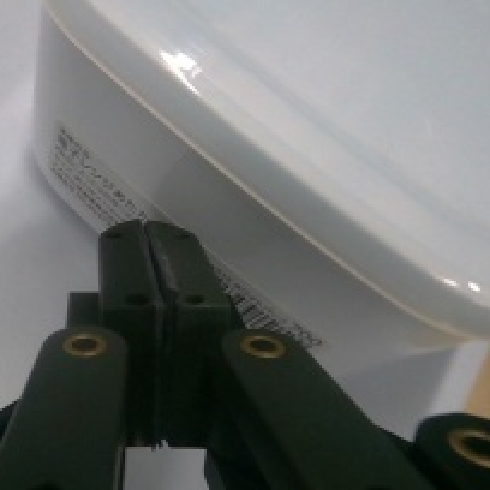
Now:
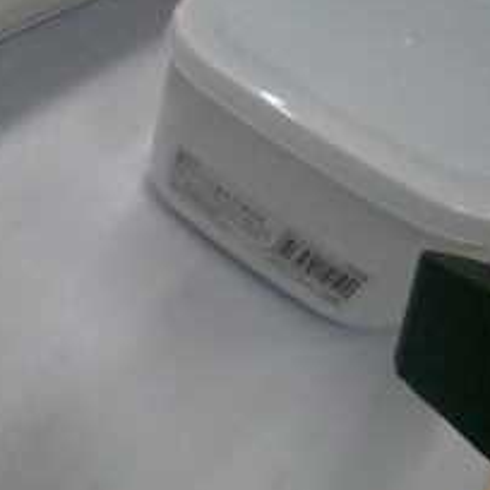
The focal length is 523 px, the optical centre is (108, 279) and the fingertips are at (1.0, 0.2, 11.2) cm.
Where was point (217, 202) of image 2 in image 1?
[117, 211]
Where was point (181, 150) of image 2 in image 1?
[64, 131]
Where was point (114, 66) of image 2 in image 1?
out of view
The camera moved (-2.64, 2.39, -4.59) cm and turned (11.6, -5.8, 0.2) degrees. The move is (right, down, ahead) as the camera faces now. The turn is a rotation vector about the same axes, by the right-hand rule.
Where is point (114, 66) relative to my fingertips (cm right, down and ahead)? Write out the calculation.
In image 1: out of view, so can't triangulate
Estimated depth ≈ 23.6 cm
Right of the camera = (x - centre x) · depth / focal length = (114 - 108) · 23.6 / 523 = 0.3 cm
Down from the camera = (y - centre y) · depth / focal length = (66 - 279) · 23.6 / 523 = -9.6 cm
From the fingertips = (right, down, depth) - fingertips = (0.3, -9.6, 23.6) - (1.0, 0.2, 11.2) = (-0.7, -9.8, 12.4) cm
Between the fingers? no
